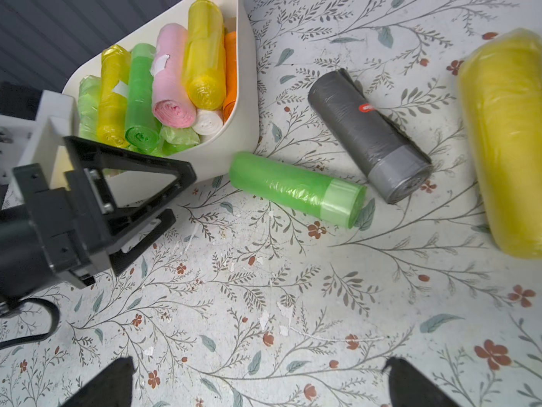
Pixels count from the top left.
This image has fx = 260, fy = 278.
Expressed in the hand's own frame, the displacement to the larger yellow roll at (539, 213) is 184 millimetres to the right, 17 millimetres up and 97 millimetres forward.
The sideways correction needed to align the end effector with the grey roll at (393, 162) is 112 millimetres to the right.
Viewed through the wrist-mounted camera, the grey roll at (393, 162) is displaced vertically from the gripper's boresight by 34 millimetres up.
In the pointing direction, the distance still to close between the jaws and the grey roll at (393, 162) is 163 millimetres.
